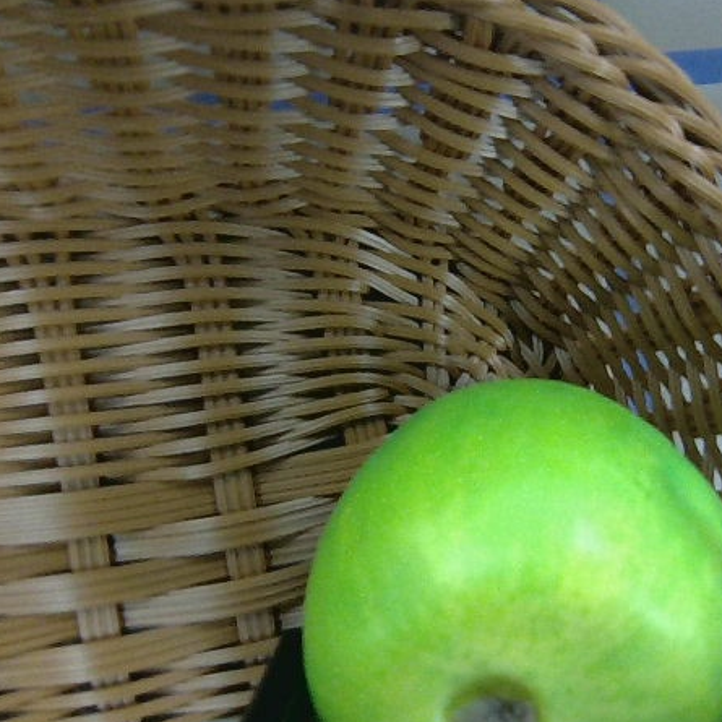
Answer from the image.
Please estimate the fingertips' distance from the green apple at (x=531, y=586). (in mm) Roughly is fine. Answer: approximately 52 mm
